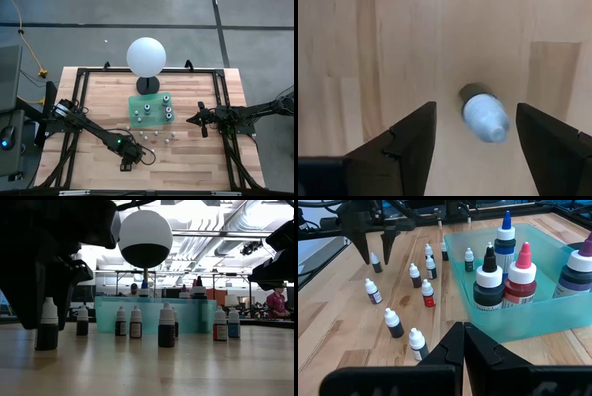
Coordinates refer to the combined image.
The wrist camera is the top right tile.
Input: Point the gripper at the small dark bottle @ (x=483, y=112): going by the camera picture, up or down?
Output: Up
